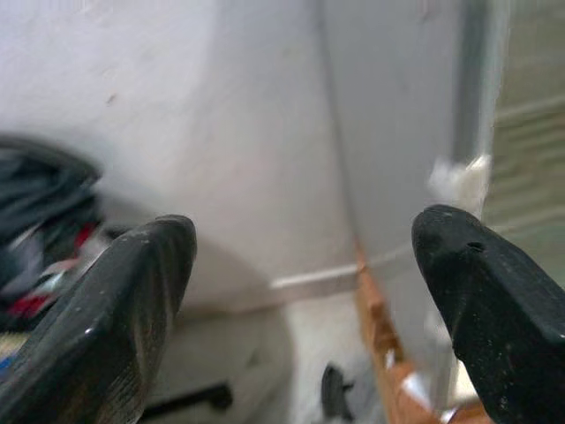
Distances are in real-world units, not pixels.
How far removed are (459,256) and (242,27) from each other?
2.071ft

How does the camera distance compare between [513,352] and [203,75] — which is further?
[203,75]

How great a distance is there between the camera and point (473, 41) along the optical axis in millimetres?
203

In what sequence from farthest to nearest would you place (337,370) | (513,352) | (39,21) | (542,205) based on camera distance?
(337,370)
(39,21)
(542,205)
(513,352)

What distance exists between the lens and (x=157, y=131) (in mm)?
706

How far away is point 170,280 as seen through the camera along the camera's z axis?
0.270 feet

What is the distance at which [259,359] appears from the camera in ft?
2.971

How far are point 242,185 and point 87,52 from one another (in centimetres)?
37.5

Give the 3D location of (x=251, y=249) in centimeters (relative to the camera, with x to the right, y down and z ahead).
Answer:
(-8.6, 9.4, 89.1)

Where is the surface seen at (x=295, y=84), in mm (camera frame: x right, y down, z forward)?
(17, -237, 667)

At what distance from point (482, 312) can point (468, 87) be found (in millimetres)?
195

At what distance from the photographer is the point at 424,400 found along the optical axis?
1.807ft

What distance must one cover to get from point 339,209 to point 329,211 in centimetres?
2.3

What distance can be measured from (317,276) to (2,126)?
2.473 ft

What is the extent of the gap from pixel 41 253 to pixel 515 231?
642mm

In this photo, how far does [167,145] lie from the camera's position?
725 millimetres

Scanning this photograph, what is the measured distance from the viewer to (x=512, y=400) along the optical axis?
6.3cm

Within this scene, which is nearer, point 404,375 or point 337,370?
point 404,375

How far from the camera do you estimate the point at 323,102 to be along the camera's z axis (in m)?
0.691

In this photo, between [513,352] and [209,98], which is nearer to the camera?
[513,352]

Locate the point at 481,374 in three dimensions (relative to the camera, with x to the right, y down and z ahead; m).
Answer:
(0.039, 0.033, 0.072)

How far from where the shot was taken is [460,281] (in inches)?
2.96

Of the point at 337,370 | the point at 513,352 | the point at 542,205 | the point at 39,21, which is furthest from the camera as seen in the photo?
the point at 337,370
